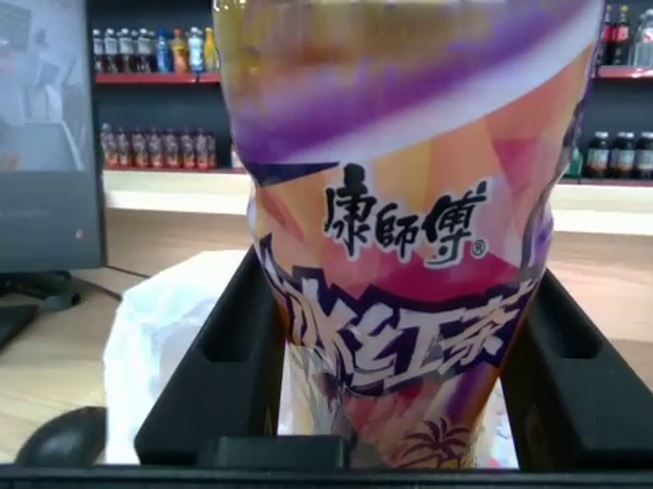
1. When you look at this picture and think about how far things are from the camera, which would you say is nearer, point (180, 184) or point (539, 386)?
point (539, 386)
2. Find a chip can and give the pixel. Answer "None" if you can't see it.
None
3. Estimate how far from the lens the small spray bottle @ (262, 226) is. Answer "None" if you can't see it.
None
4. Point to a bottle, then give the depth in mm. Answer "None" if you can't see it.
(411, 245), 66 millimeters
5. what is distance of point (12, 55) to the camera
465 millimeters
